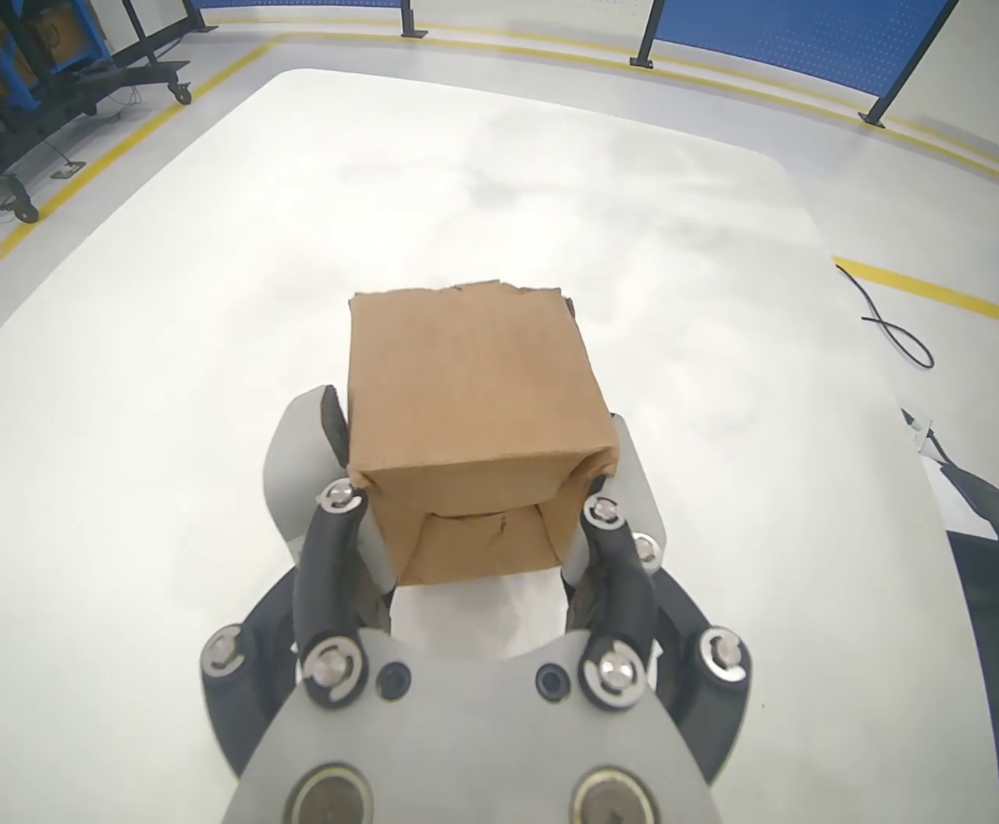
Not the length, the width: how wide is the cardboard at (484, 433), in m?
0.071 meters
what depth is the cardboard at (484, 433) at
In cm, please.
9.9 centimeters
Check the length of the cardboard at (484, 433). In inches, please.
4.1 inches
